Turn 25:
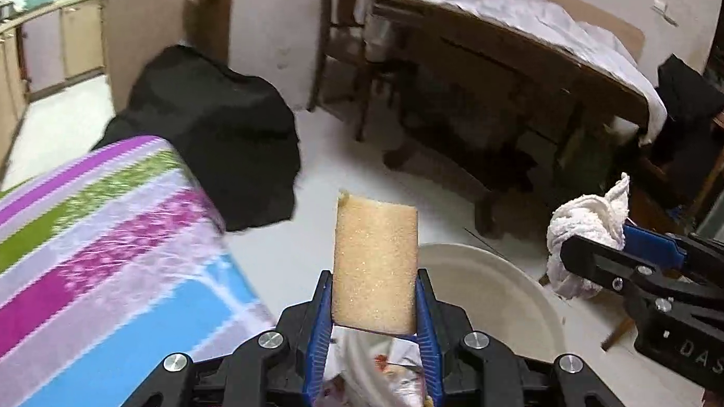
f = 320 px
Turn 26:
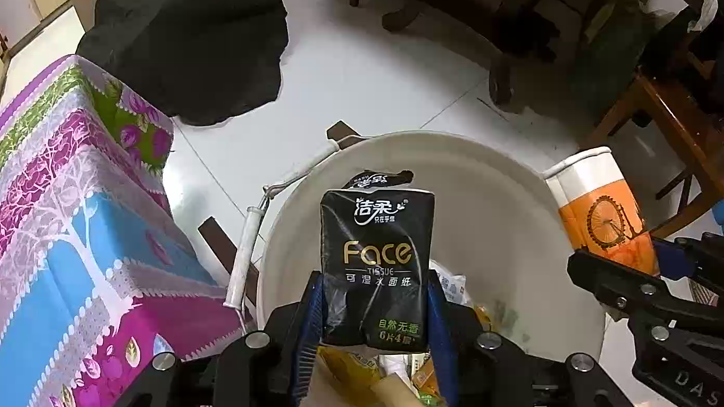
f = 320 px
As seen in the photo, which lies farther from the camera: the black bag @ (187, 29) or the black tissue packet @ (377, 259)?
black bag
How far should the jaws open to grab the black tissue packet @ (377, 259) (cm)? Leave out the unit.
3.7
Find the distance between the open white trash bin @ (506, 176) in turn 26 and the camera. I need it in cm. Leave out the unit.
24.6
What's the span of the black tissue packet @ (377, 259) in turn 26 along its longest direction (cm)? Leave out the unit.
5.8
